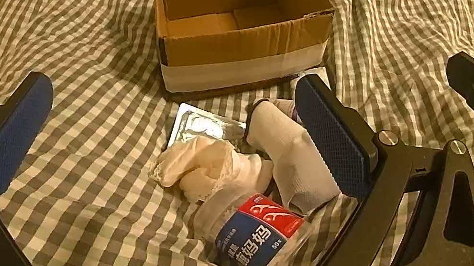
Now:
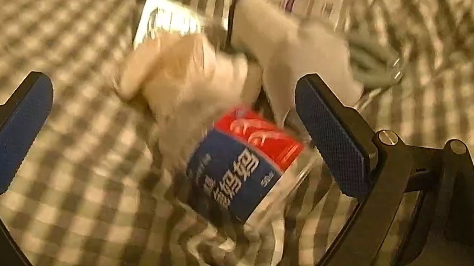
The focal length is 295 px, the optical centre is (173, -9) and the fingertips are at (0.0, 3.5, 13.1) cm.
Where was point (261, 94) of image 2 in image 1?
[271, 182]
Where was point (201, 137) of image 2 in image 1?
[227, 217]
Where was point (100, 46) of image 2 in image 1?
[142, 145]
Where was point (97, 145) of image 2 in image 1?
[149, 223]
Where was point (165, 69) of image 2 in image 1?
[201, 168]
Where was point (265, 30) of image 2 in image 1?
[277, 135]
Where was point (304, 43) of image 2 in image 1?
[307, 146]
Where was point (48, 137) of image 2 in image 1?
[113, 219]
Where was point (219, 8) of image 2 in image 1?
[236, 111]
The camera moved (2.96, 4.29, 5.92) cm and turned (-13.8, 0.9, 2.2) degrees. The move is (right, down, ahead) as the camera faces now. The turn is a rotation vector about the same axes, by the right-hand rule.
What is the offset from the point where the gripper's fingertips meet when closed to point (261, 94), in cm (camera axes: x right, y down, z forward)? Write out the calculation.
Same point in image 1: (271, 182)
Lens distortion: too large to triangulate
Depth by eye ≈ 20.9 cm
Right of the camera ≈ 6.7 cm
Down from the camera ≈ 7.9 cm
Offset = (right, down, depth) - fingertips = (6.7, 7.9, 20.9) - (0.0, 3.5, 13.1) = (6.7, 4.4, 7.8) cm
Between the fingers? no
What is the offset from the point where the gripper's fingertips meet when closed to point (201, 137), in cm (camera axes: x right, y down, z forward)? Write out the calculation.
Same point in image 1: (227, 217)
Lens distortion: too large to triangulate
Depth by eye ≈ 14.2 cm
Right of the camera ≈ 1.5 cm
Down from the camera ≈ 7.8 cm
Offset = (right, down, depth) - fingertips = (1.5, 7.8, 14.2) - (0.0, 3.5, 13.1) = (1.5, 4.3, 1.1) cm
Between the fingers? no
